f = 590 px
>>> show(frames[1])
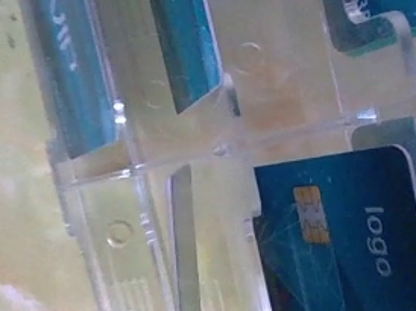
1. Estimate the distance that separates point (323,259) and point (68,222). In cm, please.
Approx. 10.1 centimetres
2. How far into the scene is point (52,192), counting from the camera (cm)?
Approx. 18.6 centimetres
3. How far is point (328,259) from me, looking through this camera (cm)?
Approx. 10.8 centimetres
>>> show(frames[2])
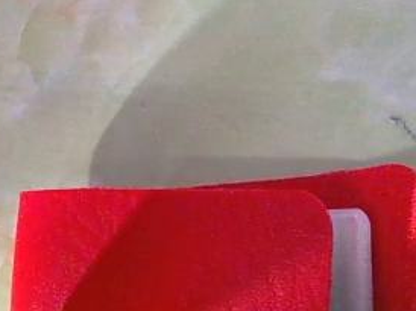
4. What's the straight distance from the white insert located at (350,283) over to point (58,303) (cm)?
Approx. 5.2 centimetres
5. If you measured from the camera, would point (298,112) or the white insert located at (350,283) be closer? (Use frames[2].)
The white insert located at (350,283)
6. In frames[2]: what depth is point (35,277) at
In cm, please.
Approx. 10.9 centimetres
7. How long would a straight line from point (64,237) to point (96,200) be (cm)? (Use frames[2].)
Approx. 1.0 centimetres
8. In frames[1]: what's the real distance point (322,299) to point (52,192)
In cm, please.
Approx. 10.4 centimetres
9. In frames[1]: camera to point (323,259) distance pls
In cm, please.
Approx. 10.9 centimetres
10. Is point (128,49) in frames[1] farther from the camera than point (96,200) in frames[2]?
Yes
